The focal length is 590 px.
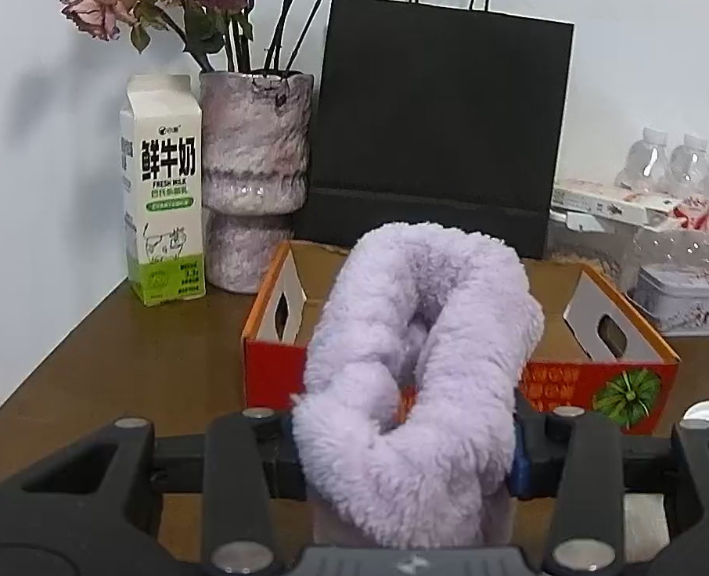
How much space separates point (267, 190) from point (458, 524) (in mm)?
533

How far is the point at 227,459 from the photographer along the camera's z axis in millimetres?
89

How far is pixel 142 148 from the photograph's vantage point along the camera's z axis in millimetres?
539

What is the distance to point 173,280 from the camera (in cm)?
60.6

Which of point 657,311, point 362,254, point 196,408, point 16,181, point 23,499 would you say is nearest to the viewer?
point 23,499

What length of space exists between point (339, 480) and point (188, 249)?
1.782ft

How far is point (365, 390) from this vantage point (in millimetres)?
115

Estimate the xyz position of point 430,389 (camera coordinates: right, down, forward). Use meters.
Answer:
(0.014, 0.019, 0.109)

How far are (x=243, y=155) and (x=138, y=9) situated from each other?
7.31 inches

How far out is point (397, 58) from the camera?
55.6 cm

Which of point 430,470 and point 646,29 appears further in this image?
point 646,29

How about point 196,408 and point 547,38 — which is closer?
point 196,408

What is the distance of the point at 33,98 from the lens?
0.694 metres

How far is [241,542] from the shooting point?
67mm

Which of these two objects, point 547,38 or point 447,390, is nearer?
point 447,390

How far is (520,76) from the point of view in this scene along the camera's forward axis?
0.543 meters

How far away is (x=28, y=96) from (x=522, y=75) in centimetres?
64.8

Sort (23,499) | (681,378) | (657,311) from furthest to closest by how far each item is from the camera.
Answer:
1. (657,311)
2. (681,378)
3. (23,499)

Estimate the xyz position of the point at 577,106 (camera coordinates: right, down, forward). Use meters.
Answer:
(0.275, -0.224, 0.663)

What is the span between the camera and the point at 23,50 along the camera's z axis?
0.670 meters

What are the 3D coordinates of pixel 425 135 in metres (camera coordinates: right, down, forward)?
(0.071, -0.155, 0.579)

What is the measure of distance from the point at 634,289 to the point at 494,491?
2.134 ft

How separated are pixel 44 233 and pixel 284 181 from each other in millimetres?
414
